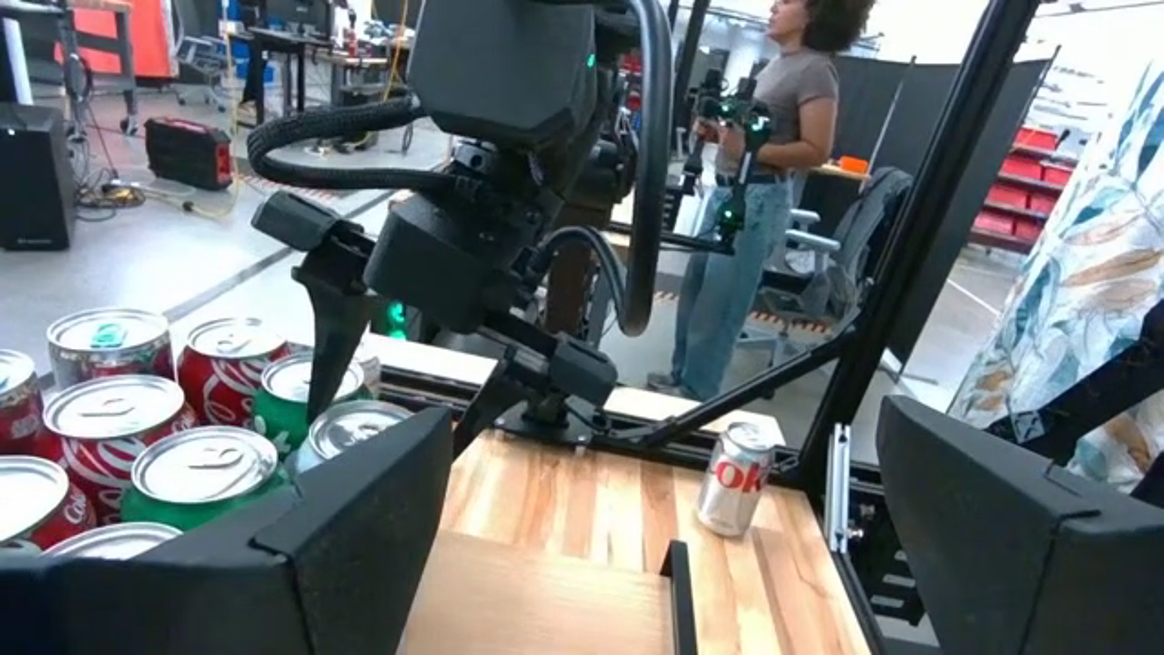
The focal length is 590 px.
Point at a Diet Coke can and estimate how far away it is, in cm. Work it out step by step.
Location: (733, 481)
Edges: (715, 532), (754, 426)
Apparent size = sqrt((754 - 715)**2 + (532 - 426)**2) = 113 px
True size ~ 13.0 cm
Distance = focal length * true size / apparent size = 590 * 13.0 / 113 = 67.9 cm
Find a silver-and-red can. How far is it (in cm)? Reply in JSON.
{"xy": [106, 342], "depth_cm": 31.0}
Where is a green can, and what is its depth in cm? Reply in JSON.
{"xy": [208, 470], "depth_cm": 25.6}
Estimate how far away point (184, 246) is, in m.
3.118
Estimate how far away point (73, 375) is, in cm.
30.2
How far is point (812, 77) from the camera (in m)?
1.781
